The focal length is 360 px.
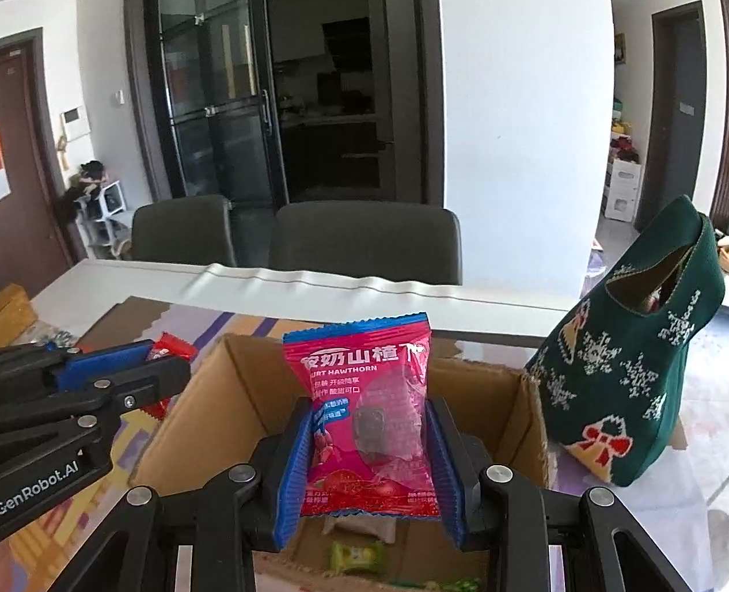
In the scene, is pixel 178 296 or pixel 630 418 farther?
pixel 178 296

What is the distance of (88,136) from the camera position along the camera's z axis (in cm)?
155.2

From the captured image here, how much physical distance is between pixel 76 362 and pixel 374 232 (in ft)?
1.822

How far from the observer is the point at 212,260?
831 mm

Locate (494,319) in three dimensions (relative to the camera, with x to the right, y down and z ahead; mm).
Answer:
(193, 35, 504)

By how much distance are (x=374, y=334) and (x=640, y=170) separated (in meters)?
3.531

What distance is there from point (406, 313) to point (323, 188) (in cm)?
318.0

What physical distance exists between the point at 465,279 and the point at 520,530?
1.418m

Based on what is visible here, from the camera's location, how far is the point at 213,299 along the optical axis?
60.9 cm

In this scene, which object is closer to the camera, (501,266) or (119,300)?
(119,300)

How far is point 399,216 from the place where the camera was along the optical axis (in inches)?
24.40

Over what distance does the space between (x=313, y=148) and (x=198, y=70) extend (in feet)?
6.579

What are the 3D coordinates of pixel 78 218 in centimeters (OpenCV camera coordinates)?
(-177.4, -50.2, 163.2)

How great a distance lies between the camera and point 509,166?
111.5cm

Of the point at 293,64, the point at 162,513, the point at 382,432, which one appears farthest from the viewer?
the point at 293,64

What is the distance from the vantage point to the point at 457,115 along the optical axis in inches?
42.12

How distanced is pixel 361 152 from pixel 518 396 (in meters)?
3.277

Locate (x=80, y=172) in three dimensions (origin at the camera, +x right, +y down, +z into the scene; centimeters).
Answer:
(-172.5, -77.4, 155.1)

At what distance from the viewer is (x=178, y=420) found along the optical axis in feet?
0.679

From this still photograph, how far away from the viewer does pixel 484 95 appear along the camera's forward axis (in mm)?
1003

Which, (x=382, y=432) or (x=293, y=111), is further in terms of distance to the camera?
(x=293, y=111)

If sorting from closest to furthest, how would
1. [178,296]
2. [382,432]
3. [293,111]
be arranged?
1. [382,432]
2. [178,296]
3. [293,111]

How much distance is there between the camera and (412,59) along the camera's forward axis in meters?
1.145
